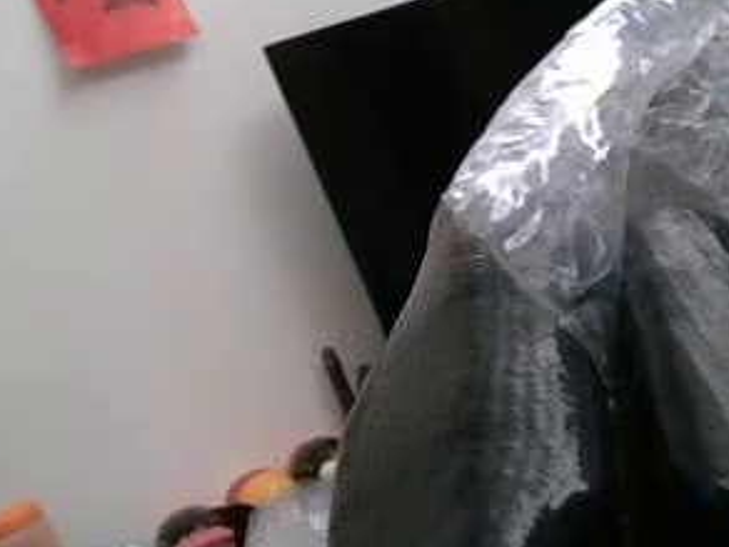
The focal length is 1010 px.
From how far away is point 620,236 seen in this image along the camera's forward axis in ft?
0.236

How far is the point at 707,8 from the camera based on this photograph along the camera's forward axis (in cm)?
10.3

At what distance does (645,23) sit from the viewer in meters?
0.098

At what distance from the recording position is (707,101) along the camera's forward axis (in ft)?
0.318

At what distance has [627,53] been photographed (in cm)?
9.2

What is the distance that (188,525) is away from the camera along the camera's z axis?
1281 mm

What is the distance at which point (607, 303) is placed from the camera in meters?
0.067
